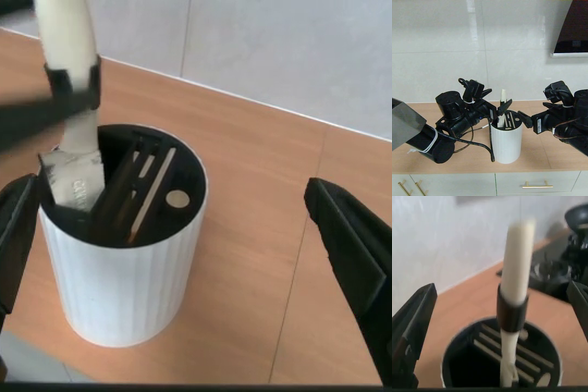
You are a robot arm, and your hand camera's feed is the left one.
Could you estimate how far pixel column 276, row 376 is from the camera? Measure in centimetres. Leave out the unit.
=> 40.0
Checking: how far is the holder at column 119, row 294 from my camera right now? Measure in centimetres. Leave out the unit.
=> 30.3
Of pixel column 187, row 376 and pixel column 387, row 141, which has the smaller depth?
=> pixel column 187, row 376
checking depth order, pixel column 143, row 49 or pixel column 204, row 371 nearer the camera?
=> pixel column 204, row 371
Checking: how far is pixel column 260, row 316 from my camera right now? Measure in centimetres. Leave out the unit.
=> 44.9
